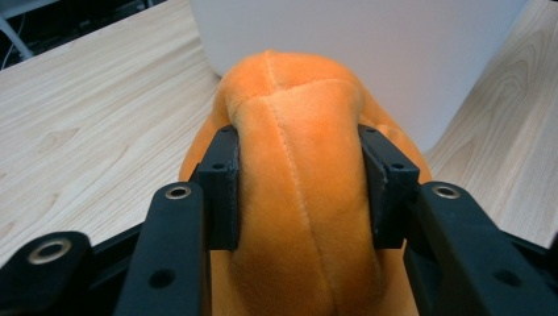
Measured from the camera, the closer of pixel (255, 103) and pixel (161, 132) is pixel (255, 103).
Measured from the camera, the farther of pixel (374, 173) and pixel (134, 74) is pixel (134, 74).
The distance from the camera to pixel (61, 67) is 14 inches.
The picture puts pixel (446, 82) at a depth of 7 inches.
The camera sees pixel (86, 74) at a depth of 13 inches.
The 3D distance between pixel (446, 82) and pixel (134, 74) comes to 13 inches.
